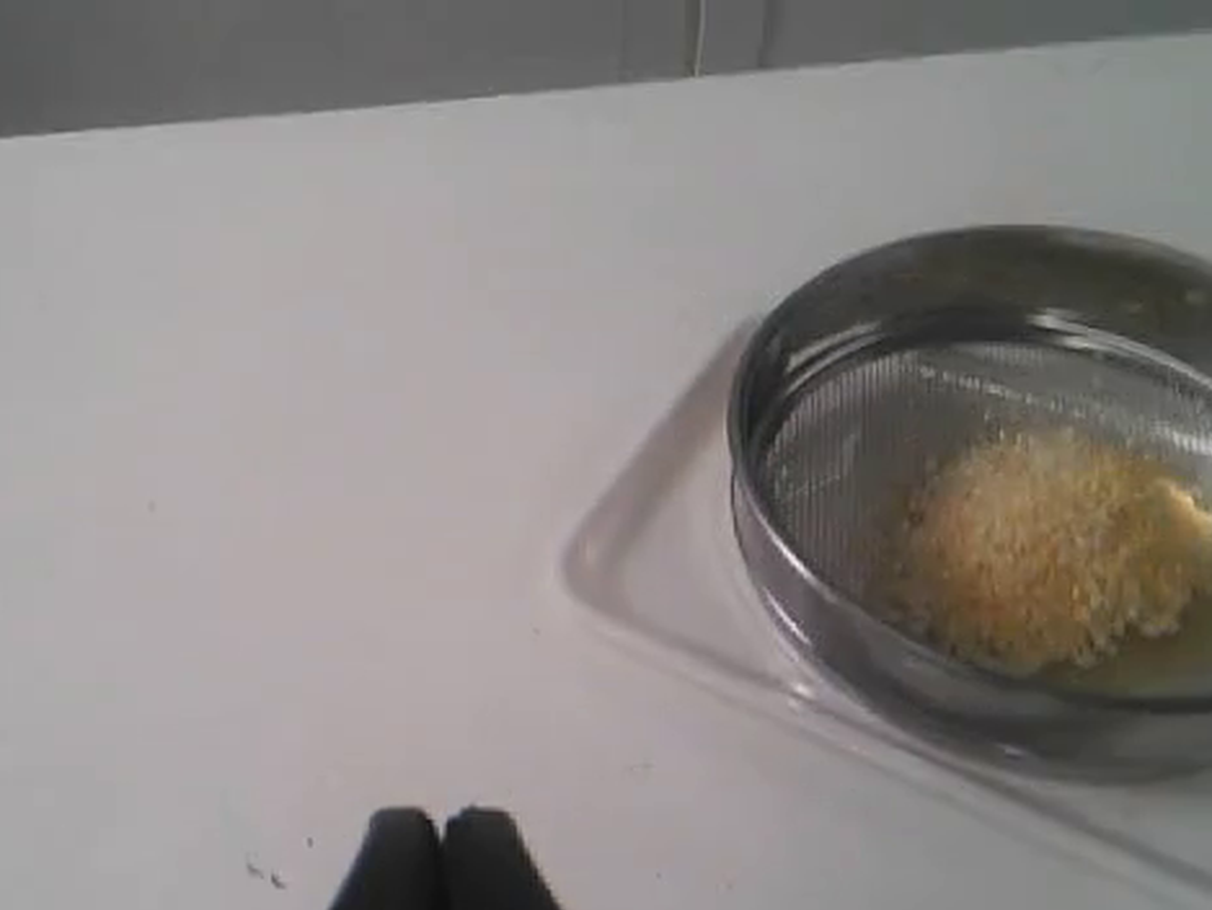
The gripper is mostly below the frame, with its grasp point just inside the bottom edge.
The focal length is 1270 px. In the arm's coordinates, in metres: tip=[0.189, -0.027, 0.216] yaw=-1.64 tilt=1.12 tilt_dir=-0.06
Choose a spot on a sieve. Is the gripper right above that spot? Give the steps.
Sieve: pixel (815, 389)
Where the gripper would land: below the picture
Gap right in the picture ≈ 0.141 m
Gap up in the picture ≈ 0.321 m
Picture right, in the arm's axes = (cos(yaw), sin(yaw)) = (cos(-1.64), sin(-1.64)) = (-0.069, -0.998)
Picture up, in the arm's axes = (-sin(yaw), cos(yaw)) = (0.998, -0.069)
Move = gap right * picture right + gap up * picture up = 0.141 * (-0.069, -0.998) + 0.321 * (0.998, -0.069) = (0.311, -0.163) m
Goal = tip + move = (0.189, -0.027) + (0.311, -0.163) = (0.500, -0.190) m
Distance to move = sqrt(0.311^2 + (-0.163)^2) = 0.351 m
Lined up (within 0.02 m)? 0.351 >= 0.02, so no
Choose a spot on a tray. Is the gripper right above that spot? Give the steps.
Tray: pixel (647, 554)
Where the gripper would land: below the picture
Gap right in the picture ≈ 0.073 m
Gap up in the picture ≈ 0.253 m
Picture right, in the arm's axes = (cos(yaw), sin(yaw)) = (cos(-1.64), sin(-1.64)) = (-0.069, -0.998)
Picture up, in the arm's axes = (-sin(yaw), cos(yaw)) = (0.998, -0.069)
Move = gap right * picture right + gap up * picture up = 0.073 * (-0.069, -0.998) + 0.253 * (0.998, -0.069) = (0.247, -0.090) m
Goal = tip + move = (0.189, -0.027) + (0.247, -0.090) = (0.436, -0.117) m
Distance to move = sqrt(0.247^2 + (-0.090)^2) = 0.263 m
Lined up (within 0.02 m)? 0.263 >= 0.02, so no
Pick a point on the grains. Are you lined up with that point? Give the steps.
Grains: pixel (1053, 544)
Where the gripper would land: below the picture
Gap right in the picture ≈ 0.194 m
Gap up in the picture ≈ 0.226 m
Picture right, in the arm's axes = (cos(yaw), sin(yaw)) = (cos(-1.64), sin(-1.64)) = (-0.069, -0.998)
Picture up, in the arm's axes = (-sin(yaw), cos(yaw)) = (0.998, -0.069)
Move = gap right * picture right + gap up * picture up = 0.194 * (-0.069, -0.998) + 0.226 * (0.998, -0.069) = (0.212, -0.209) m
Goal = tip + move = (0.189, -0.027) + (0.212, -0.209) = (0.401, -0.236) m
Distance to move = sqrt(0.212^2 + (-0.209)^2) = 0.298 m
Lined up (within 0.02 m)? 0.298 >= 0.02, so no
